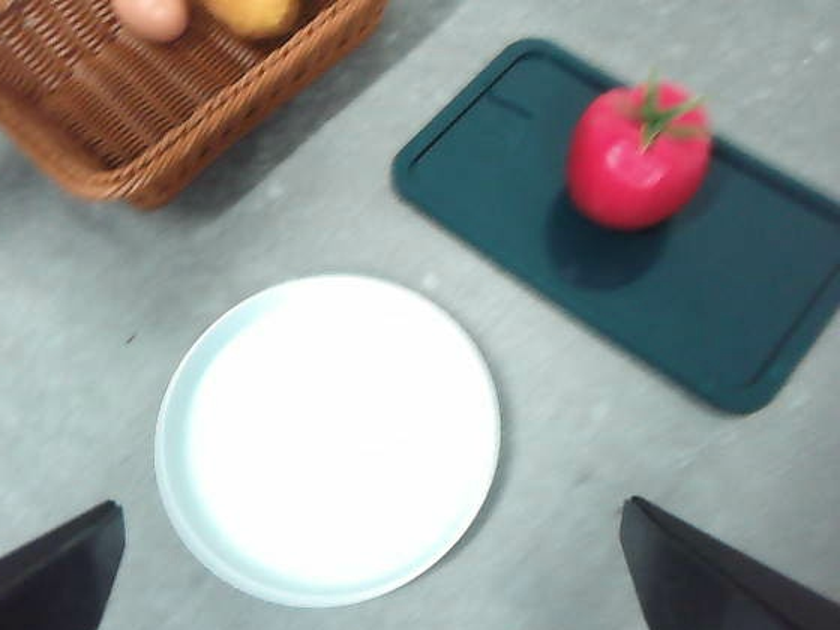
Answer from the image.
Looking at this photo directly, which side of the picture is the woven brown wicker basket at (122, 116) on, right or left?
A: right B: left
B: left

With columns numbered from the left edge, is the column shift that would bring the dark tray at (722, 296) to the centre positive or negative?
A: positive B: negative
B: negative

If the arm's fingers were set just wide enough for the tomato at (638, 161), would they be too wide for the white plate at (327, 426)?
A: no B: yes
A: no

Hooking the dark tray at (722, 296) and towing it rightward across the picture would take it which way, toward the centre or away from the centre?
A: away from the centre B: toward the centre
A: away from the centre

